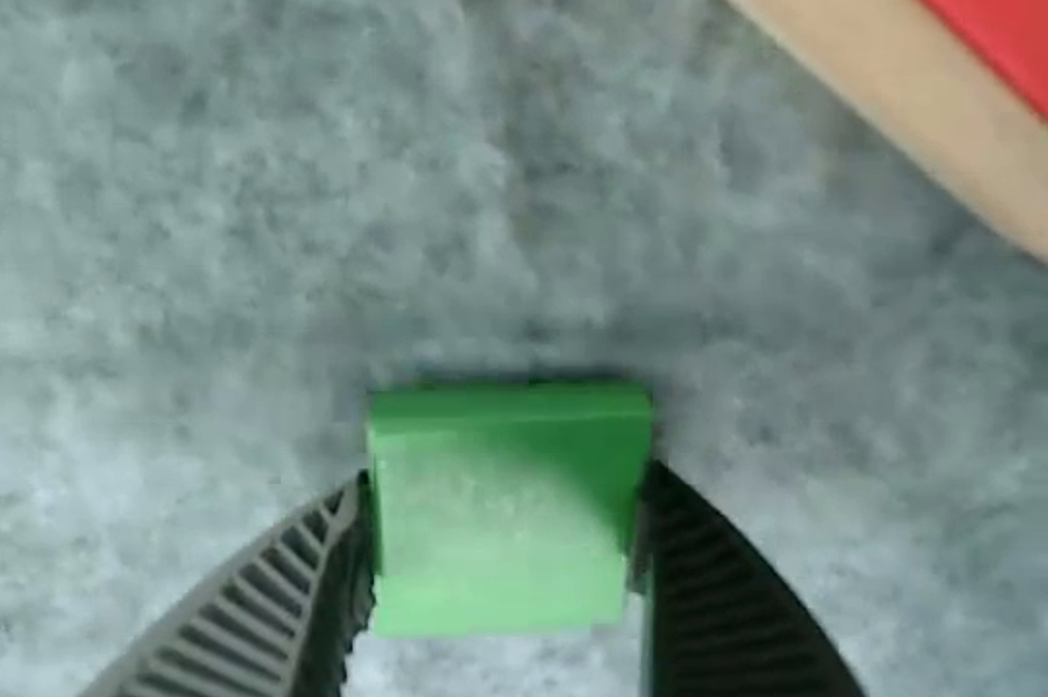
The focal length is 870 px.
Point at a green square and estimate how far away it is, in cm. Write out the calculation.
Pixel: (510, 504)
Edge pixels: (375, 509), (639, 505)
Size in pixels = sqrt((639 - 375)**2 + (509 - 505)**2) = 264 px
Actual size ~ 3.5 cm
Depth = focal length * actual size / size in pixels = 870 * 3.5 / 264 = 11.5 cm
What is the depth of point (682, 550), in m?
0.107
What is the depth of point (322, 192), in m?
0.103
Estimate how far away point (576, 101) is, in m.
0.100
